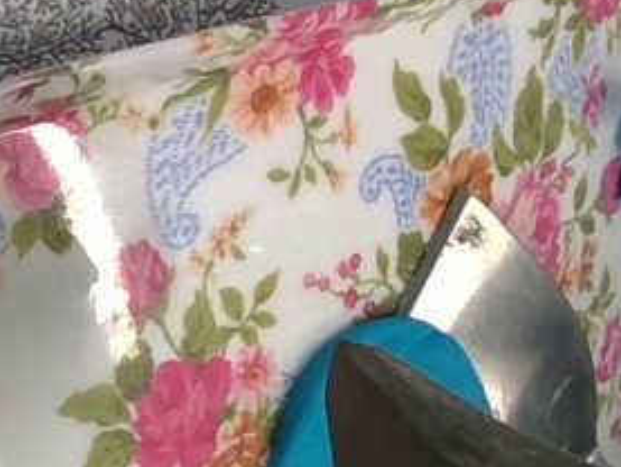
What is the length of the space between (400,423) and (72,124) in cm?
7.5

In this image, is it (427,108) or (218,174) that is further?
(427,108)

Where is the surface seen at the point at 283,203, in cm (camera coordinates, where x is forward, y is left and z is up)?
(18.9, 0.6, 0.6)

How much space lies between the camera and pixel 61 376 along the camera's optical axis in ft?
0.53

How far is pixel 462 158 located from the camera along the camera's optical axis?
8.90 inches

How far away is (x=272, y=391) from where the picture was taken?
19.7 cm

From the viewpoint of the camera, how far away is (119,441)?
0.17m

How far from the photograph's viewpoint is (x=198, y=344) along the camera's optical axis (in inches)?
7.12

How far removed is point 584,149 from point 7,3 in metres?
0.16

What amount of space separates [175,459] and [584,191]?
0.449 feet

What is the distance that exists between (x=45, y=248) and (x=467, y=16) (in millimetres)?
110

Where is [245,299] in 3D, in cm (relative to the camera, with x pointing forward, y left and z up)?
(18.7, 1.3, -1.3)

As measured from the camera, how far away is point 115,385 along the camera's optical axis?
16.9cm

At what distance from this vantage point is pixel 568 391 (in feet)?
0.86

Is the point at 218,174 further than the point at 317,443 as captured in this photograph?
No

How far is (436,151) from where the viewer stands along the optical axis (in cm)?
21.9

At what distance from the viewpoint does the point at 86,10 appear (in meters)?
0.15

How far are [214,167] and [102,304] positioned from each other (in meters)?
0.03

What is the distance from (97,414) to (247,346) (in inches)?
1.37

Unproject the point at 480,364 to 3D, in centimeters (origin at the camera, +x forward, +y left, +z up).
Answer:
(23.7, -3.8, -3.1)
